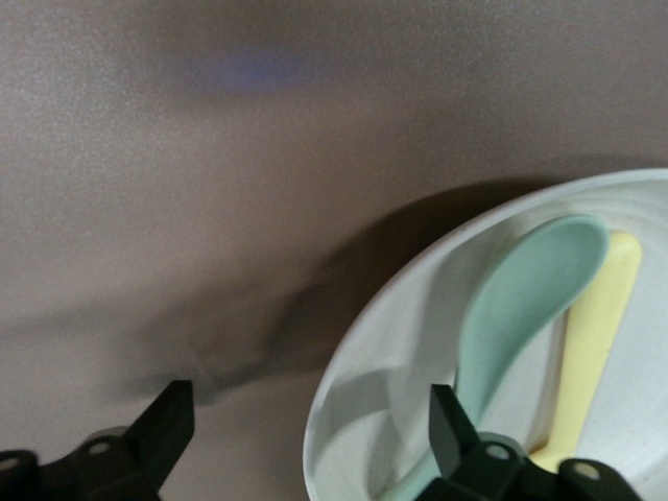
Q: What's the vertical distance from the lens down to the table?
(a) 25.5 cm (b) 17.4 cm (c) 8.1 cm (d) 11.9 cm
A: (d) 11.9 cm
